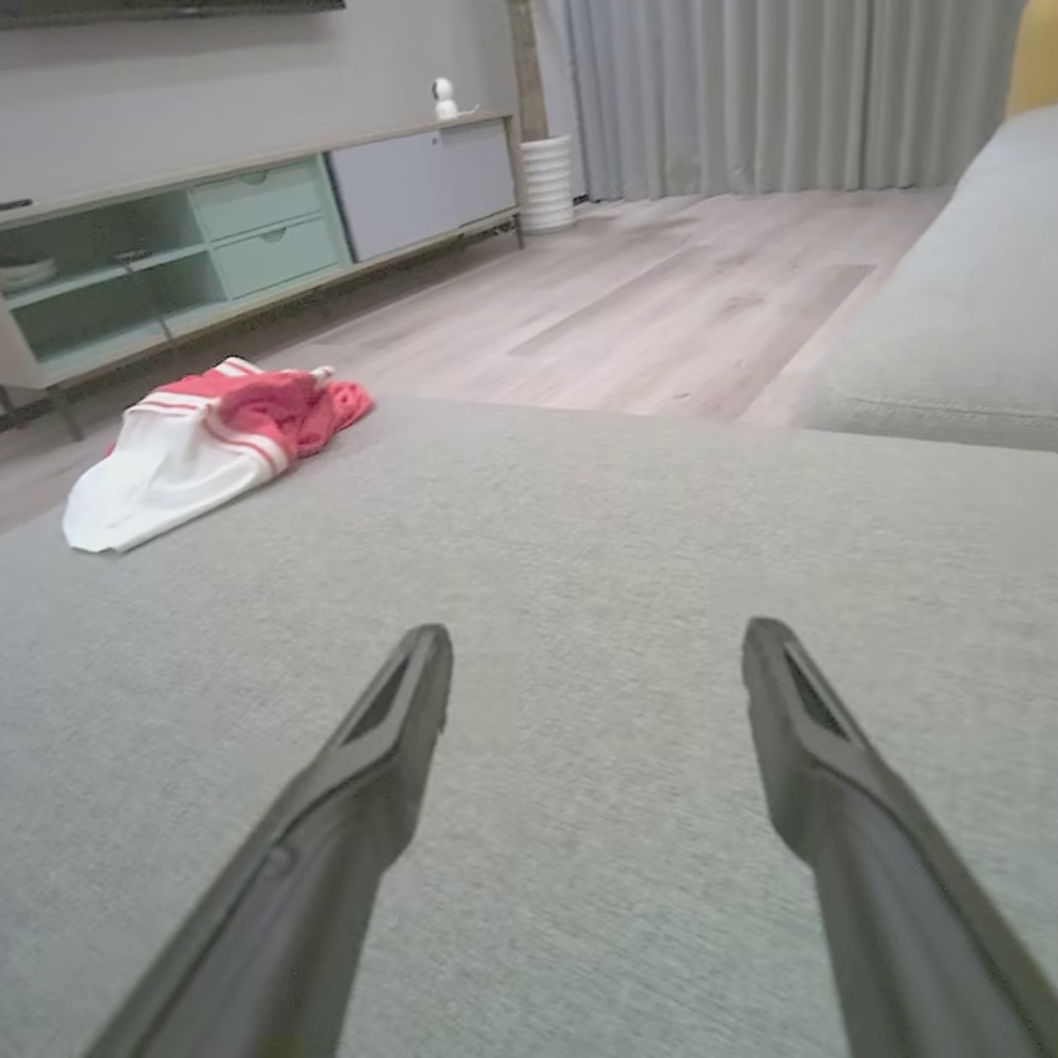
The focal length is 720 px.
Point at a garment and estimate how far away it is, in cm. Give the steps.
Position in the image: (188, 440)
Opposite edges: (66, 509), (333, 375)
Size in pixels = √((333 - 66)² + (509 - 375)²) = 299 px
Physical size ≈ 18.7 cm
Depth = focal length × physical size / size in pixels = 720 × 18.7 / 299 = 45.0 cm
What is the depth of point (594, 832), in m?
0.209
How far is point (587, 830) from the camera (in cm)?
21.0
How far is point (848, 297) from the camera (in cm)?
188.3
